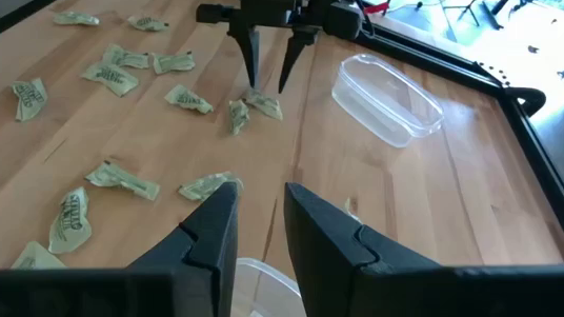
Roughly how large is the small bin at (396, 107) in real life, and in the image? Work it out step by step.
True span: about 14.0 cm
Edges: (339, 66), (428, 133)
Span in the image = sqrt((428 - 339)^2 + (133 - 66)^2) = 111 px
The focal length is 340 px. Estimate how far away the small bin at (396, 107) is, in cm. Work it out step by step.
Distance = focal length * true span / span in the image = 340 * 14.0 / 111 = 42.9 cm
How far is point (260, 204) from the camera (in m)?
0.334
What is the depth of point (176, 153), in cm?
35.0
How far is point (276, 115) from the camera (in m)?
0.428
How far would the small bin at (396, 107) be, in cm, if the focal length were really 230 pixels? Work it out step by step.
Distance = focal length * true span / span in the image = 230 * 14.0 / 111 = 29.0 cm
